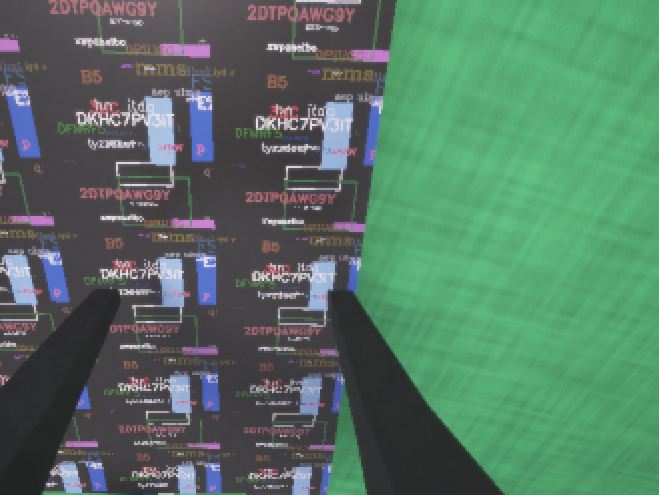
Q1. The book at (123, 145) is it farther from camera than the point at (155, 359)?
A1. No.

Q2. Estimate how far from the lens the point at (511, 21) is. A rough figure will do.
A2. Around 6 inches.

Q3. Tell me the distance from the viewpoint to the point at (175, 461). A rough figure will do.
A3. Around 8 inches.

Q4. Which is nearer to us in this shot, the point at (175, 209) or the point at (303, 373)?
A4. The point at (175, 209).

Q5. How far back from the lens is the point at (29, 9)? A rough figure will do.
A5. Around 4 inches.

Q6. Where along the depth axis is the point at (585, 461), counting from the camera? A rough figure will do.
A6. Around 10 inches.

